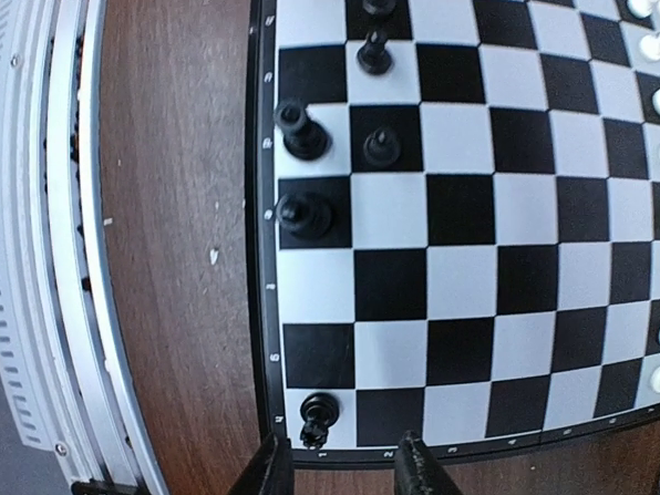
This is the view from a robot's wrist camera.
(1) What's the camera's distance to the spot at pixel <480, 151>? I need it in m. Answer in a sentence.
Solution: The depth of the spot at pixel <480, 151> is 0.152 meters.
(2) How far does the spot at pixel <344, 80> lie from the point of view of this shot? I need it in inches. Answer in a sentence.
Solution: The camera is separated from the spot at pixel <344, 80> by 6.1 inches.
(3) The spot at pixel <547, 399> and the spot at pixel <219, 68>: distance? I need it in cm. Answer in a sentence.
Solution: The vector from the spot at pixel <547, 399> to the spot at pixel <219, 68> has a length of 23.7 centimeters.
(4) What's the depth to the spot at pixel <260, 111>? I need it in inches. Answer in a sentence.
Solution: Relative to the camera, the spot at pixel <260, 111> sits at a depth of 6.3 inches.
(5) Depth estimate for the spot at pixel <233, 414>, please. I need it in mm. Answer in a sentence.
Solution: From the lens, the spot at pixel <233, 414> is about 183 millimeters away.
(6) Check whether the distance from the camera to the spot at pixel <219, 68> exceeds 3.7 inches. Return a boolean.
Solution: true
